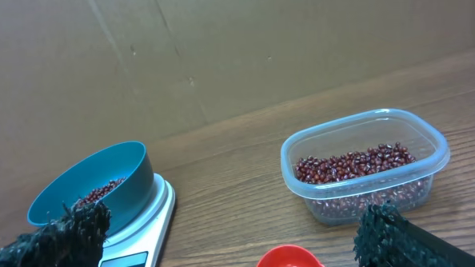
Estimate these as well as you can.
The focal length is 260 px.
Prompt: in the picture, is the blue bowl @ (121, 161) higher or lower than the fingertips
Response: higher

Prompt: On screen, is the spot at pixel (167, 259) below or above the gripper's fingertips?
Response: below

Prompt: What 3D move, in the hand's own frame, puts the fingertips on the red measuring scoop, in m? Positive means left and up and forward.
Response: (-0.046, -0.146, 0.099)

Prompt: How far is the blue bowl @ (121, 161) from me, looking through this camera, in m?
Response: 0.444

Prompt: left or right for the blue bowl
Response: left

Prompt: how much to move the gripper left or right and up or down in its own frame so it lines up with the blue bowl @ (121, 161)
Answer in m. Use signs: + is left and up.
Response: (0.201, -0.176)

